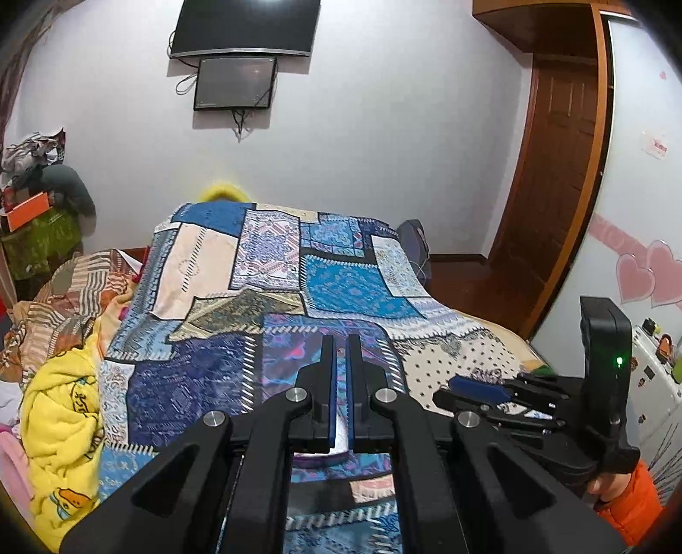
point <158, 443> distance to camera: 224 millimeters
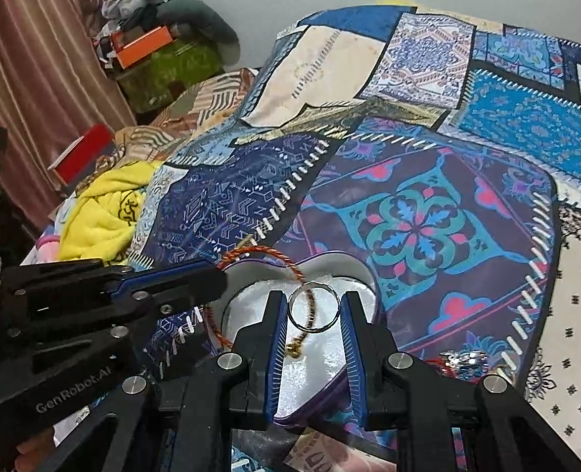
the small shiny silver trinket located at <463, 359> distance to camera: 152 millimeters
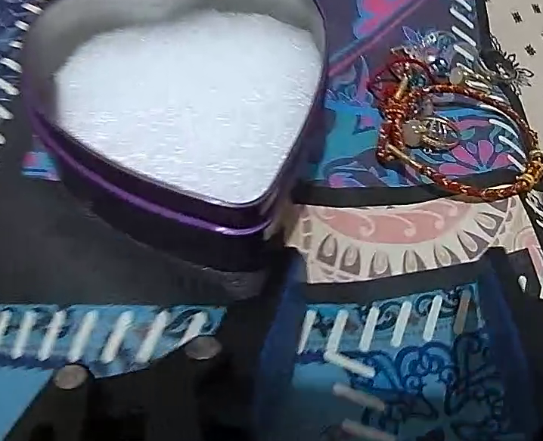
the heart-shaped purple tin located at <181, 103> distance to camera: 127 millimeters
